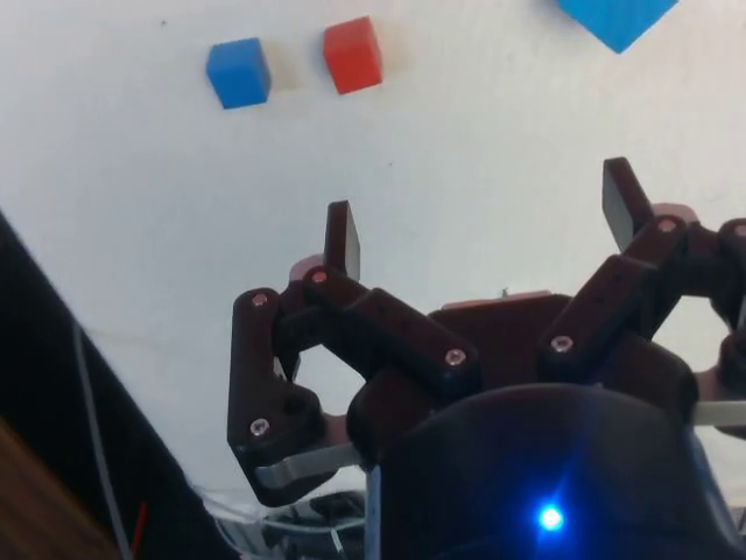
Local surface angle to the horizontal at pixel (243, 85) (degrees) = 5
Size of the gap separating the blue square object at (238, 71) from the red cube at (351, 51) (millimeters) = 39
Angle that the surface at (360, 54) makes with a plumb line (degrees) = 88
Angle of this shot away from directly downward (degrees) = 45
